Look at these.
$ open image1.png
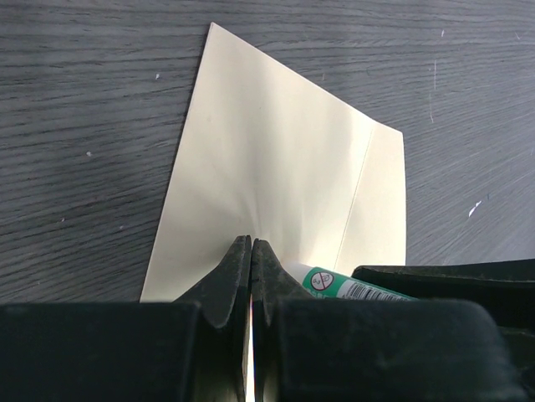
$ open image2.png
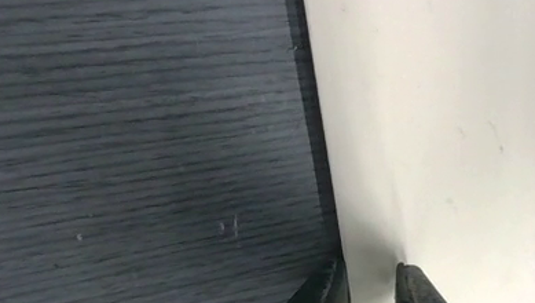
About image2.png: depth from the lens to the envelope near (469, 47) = 13.8 centimetres
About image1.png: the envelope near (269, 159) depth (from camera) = 15.3 centimetres
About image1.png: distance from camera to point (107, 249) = 11.5 centimetres
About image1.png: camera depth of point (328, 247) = 19.2 centimetres
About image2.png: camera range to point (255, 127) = 13.1 centimetres
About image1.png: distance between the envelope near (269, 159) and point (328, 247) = 6.5 centimetres
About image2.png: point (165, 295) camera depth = 13.8 centimetres
